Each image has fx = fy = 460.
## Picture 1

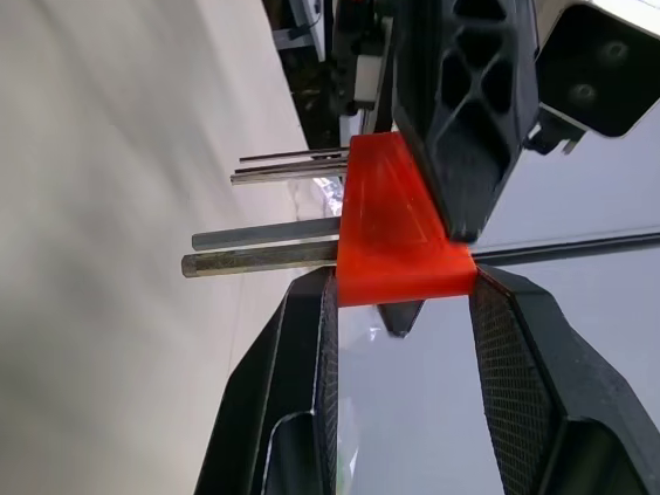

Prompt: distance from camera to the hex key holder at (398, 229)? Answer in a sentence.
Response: Along the camera's viewing axis, the hex key holder at (398, 229) is 9.7 cm out.

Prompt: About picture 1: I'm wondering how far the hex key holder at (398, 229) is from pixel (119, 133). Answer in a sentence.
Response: The distance separating pixel (119, 133) and the hex key holder at (398, 229) is roughly 15.4 cm.

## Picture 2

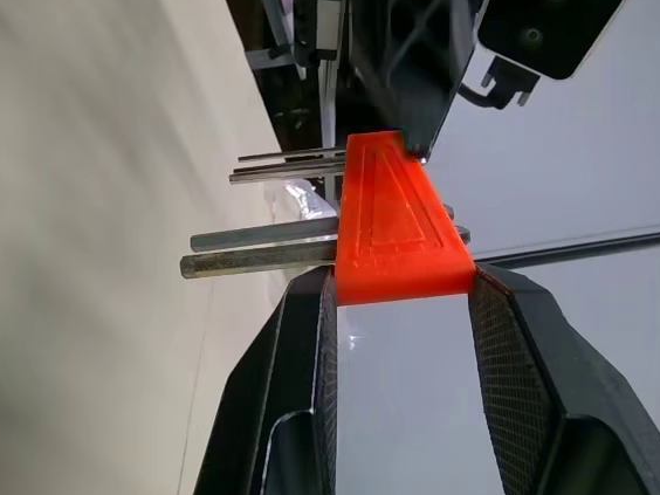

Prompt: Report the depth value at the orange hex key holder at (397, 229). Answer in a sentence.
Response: The distance from the camera to the orange hex key holder at (397, 229) is 9.9 cm.

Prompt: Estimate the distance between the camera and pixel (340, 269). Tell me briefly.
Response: Judging by eye, pixel (340, 269) is 9.2 cm from the camera.

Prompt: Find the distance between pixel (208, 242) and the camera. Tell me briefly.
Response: Pixel (208, 242) lies at roughly 10.7 cm from the camera.

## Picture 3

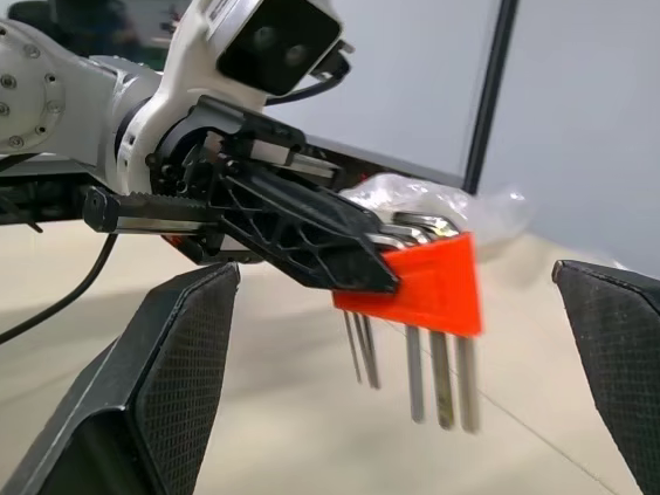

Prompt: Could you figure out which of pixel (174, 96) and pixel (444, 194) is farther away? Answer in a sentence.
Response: Out of pixel (174, 96) and pixel (444, 194), the one further from the camera is pixel (444, 194).

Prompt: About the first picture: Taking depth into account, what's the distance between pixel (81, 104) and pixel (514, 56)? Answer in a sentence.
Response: A straight line from pixel (81, 104) to pixel (514, 56) would be 15.9 cm long.

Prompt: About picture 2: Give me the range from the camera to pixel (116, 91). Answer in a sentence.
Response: Relative to the camera, pixel (116, 91) sits at a depth of 25.8 cm.

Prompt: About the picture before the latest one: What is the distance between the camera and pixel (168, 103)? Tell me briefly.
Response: The photo places pixel (168, 103) at a depth of 33.1 cm.

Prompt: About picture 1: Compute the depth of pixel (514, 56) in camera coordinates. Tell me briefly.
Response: Measured from the camera, pixel (514, 56) is 8.3 cm away.

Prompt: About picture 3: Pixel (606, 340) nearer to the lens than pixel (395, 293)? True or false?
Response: True

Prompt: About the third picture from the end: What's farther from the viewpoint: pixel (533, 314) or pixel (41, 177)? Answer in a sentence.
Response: From the camera's viewpoint, the farther of pixel (533, 314) and pixel (41, 177) is pixel (41, 177).

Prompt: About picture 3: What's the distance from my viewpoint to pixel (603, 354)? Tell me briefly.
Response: Pixel (603, 354) appears at a camera distance of 8.2 cm.

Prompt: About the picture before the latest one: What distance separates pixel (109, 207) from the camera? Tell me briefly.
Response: The z-distance from the camera to pixel (109, 207) is 23.2 cm.

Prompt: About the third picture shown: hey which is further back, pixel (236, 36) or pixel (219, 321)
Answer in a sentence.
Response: Of pixel (236, 36) and pixel (219, 321), the more distant from the viewpoint is pixel (236, 36).

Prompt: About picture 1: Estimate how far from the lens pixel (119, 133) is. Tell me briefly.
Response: In camera coordinates, pixel (119, 133) has a depth of 20.0 cm.

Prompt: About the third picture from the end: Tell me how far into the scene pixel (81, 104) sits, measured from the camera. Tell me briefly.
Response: The distance between the lens and pixel (81, 104) is 17.6 cm.

